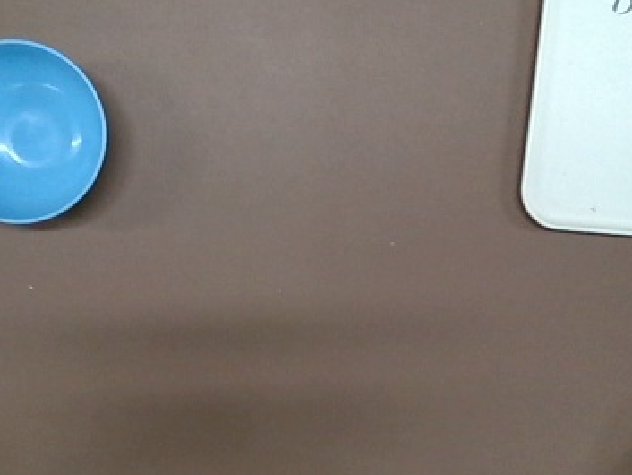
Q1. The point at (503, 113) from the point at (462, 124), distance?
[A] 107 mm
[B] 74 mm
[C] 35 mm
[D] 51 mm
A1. C

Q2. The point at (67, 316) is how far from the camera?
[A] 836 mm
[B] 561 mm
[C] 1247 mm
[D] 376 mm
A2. B

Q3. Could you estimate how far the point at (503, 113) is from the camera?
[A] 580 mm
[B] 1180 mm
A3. A

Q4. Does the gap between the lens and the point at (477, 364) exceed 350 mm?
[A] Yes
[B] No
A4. A

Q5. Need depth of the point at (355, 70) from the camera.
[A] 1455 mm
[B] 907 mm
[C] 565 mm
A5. C

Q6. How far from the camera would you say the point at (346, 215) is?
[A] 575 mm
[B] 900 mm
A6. A

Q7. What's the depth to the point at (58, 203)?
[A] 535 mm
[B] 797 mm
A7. A

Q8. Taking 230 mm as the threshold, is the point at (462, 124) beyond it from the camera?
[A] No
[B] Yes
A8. B

